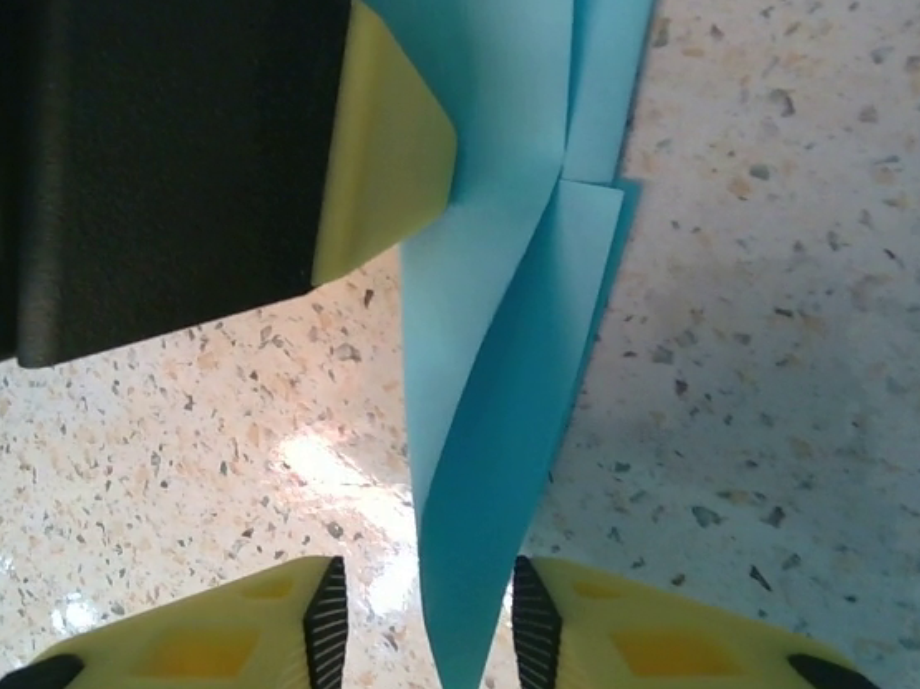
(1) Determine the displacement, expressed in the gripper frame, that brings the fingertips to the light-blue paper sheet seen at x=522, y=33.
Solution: Approximately 16 mm right, 72 mm up and 57 mm forward.
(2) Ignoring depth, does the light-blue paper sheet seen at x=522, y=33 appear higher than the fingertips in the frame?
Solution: Yes.
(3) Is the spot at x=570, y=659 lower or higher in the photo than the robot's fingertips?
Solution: The spot at x=570, y=659 is lower in the photo.
